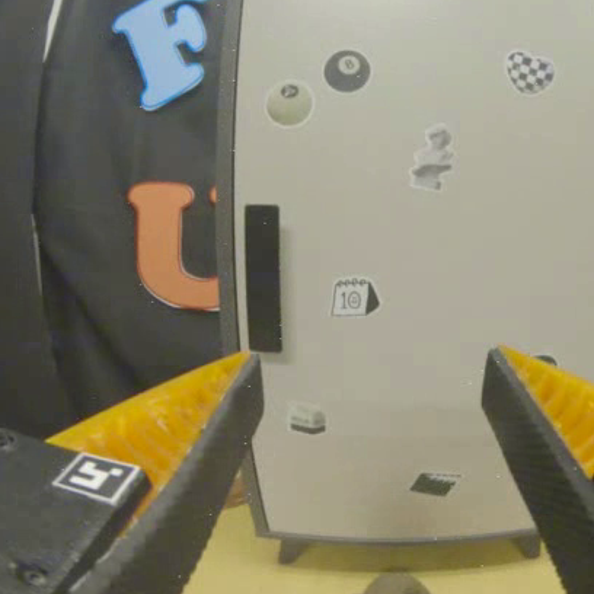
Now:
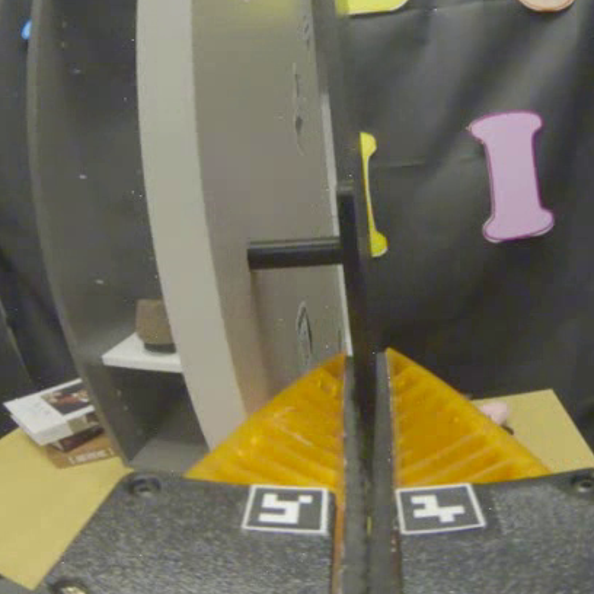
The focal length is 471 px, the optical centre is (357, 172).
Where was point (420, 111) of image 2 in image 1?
hidden
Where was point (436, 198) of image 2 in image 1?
hidden
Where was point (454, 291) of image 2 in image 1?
hidden
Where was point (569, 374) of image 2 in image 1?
out of view
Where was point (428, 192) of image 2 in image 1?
hidden
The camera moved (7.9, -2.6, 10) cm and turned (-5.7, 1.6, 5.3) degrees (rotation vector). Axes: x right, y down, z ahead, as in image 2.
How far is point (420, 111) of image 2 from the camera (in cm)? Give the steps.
Same point in image 1: hidden, so can't triangulate
Estimated depth ≈ 104.5 cm
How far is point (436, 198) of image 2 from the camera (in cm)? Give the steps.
Same point in image 1: hidden, so can't triangulate
Estimated depth ≈ 104.8 cm
